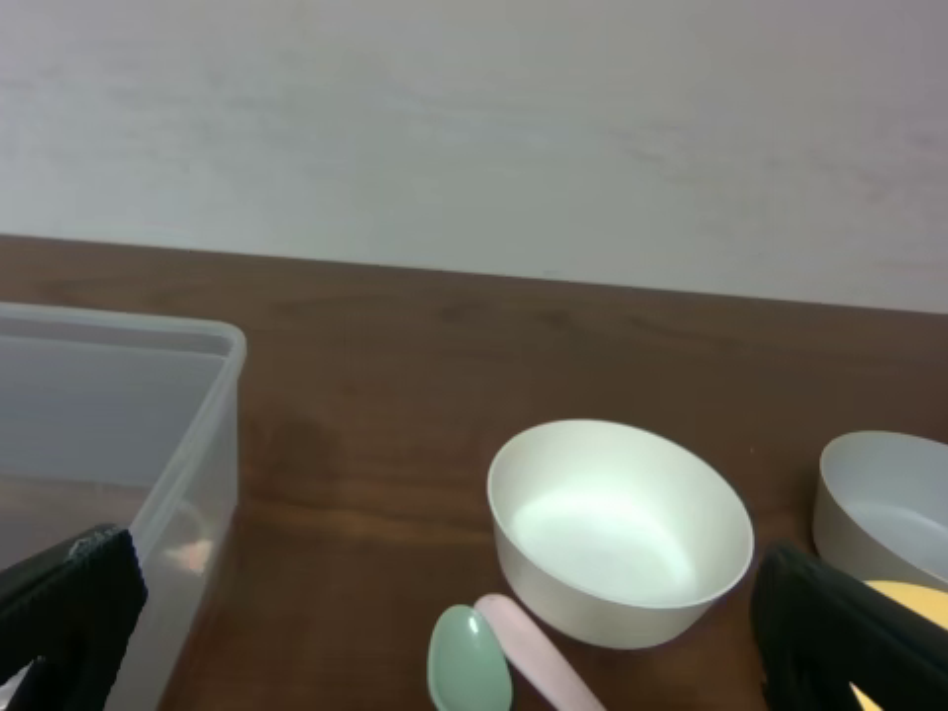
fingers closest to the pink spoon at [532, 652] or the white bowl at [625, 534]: The pink spoon
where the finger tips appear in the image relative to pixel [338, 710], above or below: Above
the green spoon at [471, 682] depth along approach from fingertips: 10.7 centimeters
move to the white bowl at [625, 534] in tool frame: 9.8 centimeters right / 15.7 centimeters down / 19.7 centimeters forward
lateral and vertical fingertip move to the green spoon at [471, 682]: 1.3 centimeters right / 15.6 centimeters down
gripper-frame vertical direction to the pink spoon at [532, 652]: Down
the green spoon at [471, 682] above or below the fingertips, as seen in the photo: Below
